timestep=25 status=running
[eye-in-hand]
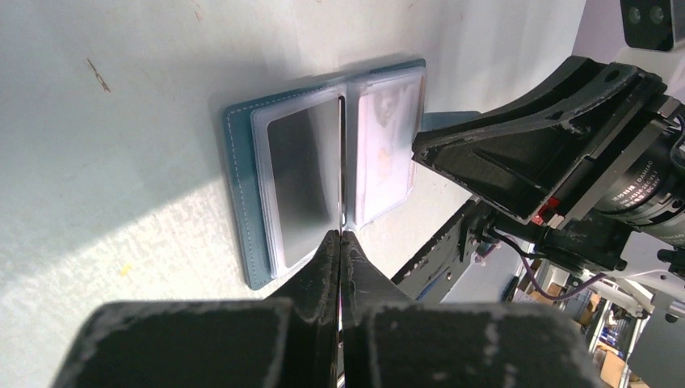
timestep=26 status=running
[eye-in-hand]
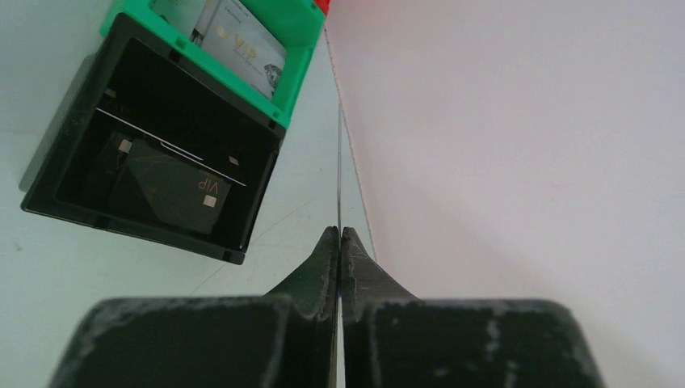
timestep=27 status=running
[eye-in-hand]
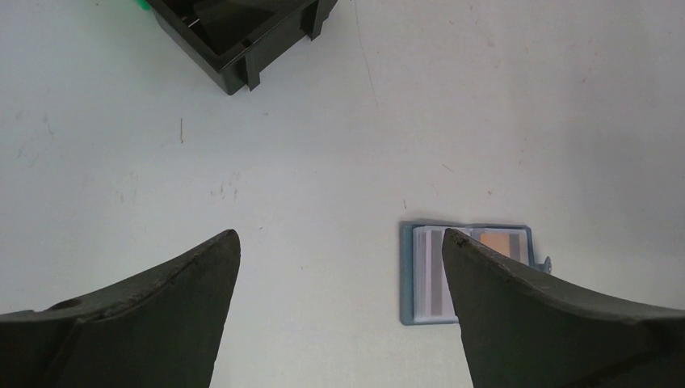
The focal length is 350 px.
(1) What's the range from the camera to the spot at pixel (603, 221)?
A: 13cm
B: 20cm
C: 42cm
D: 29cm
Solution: C
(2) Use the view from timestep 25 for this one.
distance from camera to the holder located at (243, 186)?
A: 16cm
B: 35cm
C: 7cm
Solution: A
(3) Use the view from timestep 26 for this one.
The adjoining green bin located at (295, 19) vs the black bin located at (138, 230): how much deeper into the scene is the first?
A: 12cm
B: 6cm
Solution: A
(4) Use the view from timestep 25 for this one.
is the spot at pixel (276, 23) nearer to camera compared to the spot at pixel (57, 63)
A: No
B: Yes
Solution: A
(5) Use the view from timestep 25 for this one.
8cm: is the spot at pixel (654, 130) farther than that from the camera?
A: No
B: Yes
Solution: B
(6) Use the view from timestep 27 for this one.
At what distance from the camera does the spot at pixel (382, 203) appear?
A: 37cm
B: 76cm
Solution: A
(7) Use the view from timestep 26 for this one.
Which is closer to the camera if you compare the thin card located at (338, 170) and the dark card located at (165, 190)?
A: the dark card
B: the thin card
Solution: A
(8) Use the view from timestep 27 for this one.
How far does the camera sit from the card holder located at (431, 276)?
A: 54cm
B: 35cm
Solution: B
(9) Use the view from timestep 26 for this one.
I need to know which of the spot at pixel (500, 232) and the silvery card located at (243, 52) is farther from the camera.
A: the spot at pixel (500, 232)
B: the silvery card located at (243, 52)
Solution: A
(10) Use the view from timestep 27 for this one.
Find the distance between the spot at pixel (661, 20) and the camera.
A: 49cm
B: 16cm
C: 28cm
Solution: A
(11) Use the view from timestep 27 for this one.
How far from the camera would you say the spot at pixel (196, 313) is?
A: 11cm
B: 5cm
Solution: A
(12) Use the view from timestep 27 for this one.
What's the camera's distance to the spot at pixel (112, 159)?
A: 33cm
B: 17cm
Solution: A
